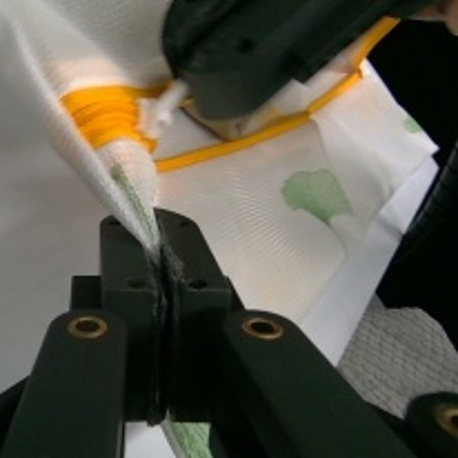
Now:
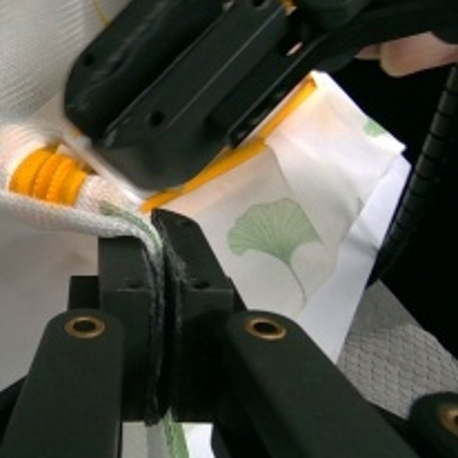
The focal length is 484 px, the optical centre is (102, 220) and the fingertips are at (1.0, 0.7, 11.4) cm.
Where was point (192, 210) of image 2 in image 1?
[246, 165]
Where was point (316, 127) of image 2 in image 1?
[359, 114]
